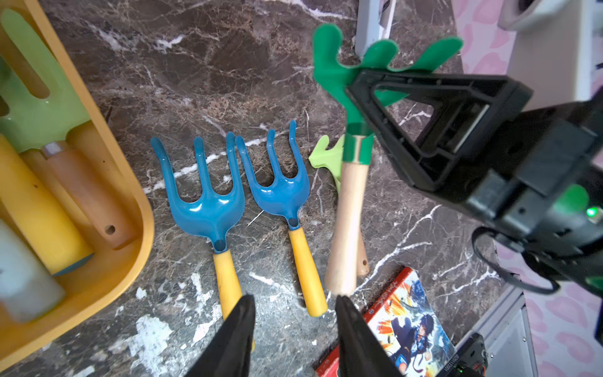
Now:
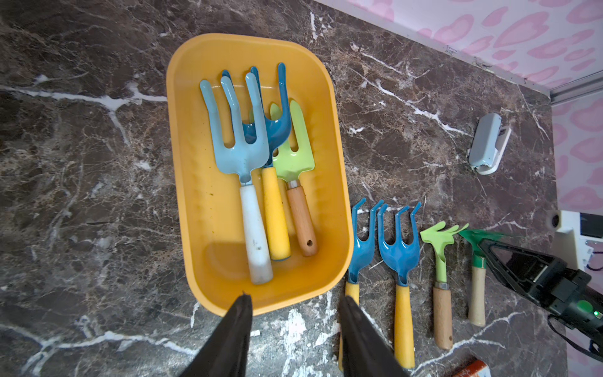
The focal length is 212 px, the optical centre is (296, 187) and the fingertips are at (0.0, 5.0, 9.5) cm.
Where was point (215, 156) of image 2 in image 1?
out of view
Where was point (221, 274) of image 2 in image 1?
out of view
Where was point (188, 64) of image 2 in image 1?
out of view
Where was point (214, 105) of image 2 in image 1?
out of view
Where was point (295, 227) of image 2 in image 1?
[85, 213]
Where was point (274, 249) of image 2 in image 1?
[45, 259]
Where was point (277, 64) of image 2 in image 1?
out of view
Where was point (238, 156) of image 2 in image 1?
out of view
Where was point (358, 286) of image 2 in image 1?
[229, 253]
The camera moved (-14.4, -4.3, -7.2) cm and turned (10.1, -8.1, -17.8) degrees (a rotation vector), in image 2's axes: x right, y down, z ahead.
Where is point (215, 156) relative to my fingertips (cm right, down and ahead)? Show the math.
Match in image 1: out of view, so can't triangulate
Depth ≈ 24.1 cm
Right of the camera ≈ -9.2 cm
Down from the camera ≈ -3.2 cm
From the fingertips = (right, down, depth) − fingertips = (-9.2, -3.2, 24.1) − (0.0, 5.0, 9.5) = (-9.2, -8.2, 14.6) cm
Between the fingers? no
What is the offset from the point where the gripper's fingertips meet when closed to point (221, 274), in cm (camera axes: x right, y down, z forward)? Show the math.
Match in image 1: out of view, so can't triangulate
Depth ≈ 23.7 cm
Right of the camera ≈ -8.3 cm
Down from the camera ≈ 9.1 cm
From the fingertips = (right, down, depth) − fingertips = (-8.3, 9.1, 23.7) − (0.0, 5.0, 9.5) = (-8.3, 4.1, 14.2) cm
Between the fingers? no
